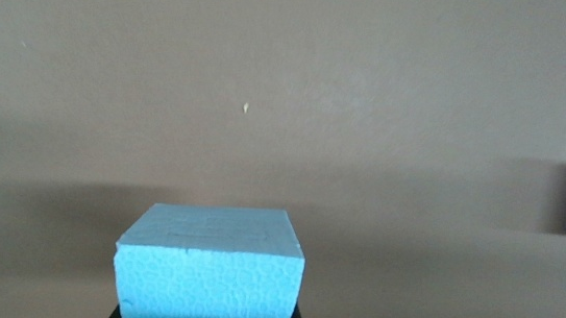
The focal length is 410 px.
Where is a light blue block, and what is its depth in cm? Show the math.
Pixel: (210, 275)
Opposite edges: (122, 311), (292, 311)
Size in pixels = 292 - 122 = 170 px
True size ≈ 5.4 cm
Distance = focal length · true size / size in pixels = 410 · 5.4 / 170 = 13.0 cm
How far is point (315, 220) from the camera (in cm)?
30.8
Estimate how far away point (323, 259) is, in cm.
31.4
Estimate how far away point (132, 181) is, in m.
0.28
